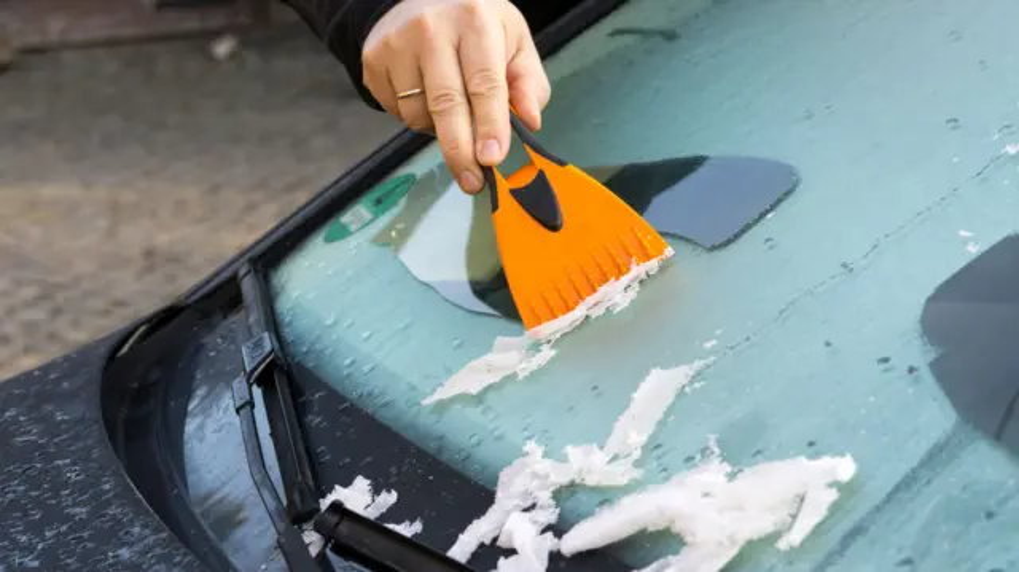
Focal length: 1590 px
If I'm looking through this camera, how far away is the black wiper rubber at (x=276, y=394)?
about 917 mm
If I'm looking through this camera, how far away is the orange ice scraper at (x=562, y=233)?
about 916 mm
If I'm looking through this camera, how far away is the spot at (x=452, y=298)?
about 951 mm
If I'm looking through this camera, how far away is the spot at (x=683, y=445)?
about 804 mm
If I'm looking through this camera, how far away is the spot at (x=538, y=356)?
about 884 mm
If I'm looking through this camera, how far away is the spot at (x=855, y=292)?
about 827 mm
